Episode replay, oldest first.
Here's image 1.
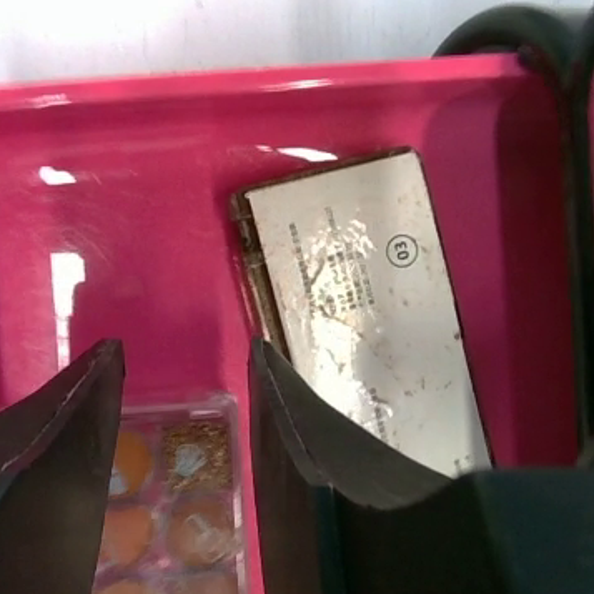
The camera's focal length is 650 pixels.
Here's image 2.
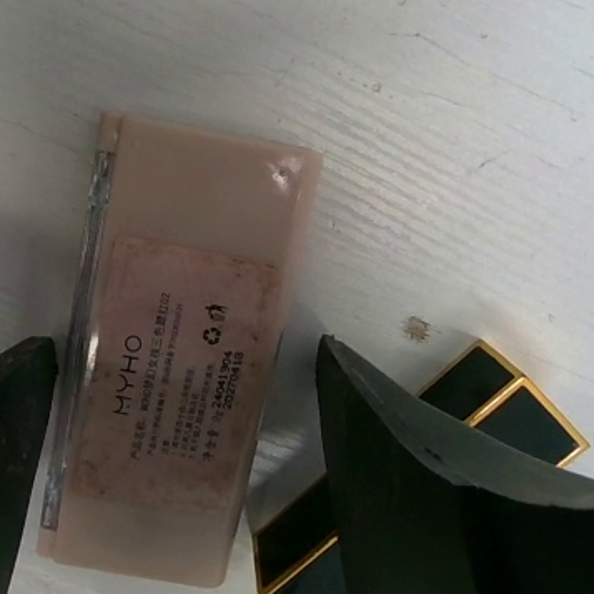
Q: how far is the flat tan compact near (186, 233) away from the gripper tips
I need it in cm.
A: The gap between the jaw tips and the flat tan compact near (186, 233) is about 3.1 cm.
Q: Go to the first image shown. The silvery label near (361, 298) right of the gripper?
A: Yes
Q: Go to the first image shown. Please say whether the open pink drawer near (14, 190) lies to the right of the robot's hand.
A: No
